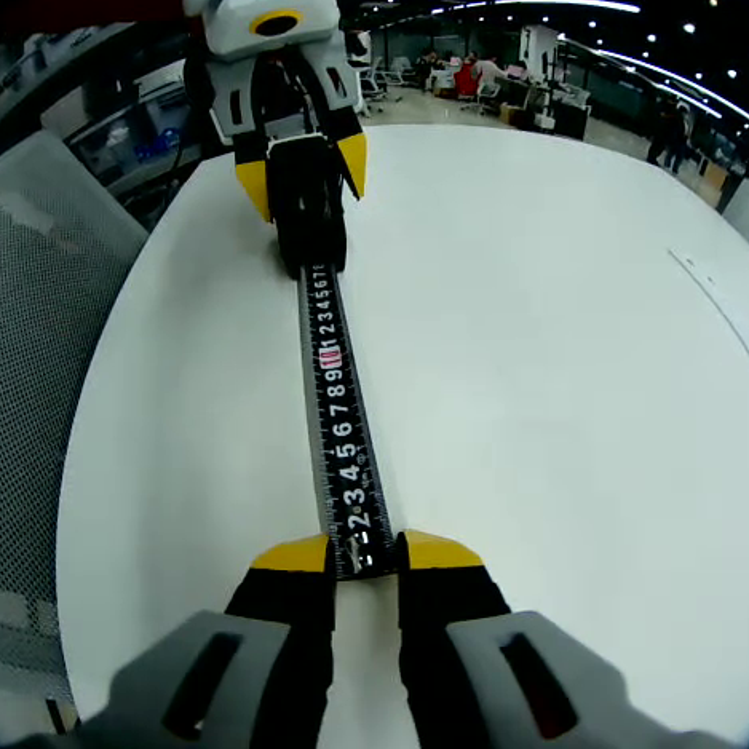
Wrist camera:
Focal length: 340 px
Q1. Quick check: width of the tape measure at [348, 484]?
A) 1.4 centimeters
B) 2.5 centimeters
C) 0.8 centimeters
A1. B

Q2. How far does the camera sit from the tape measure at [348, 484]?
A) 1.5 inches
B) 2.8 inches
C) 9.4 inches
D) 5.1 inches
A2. D

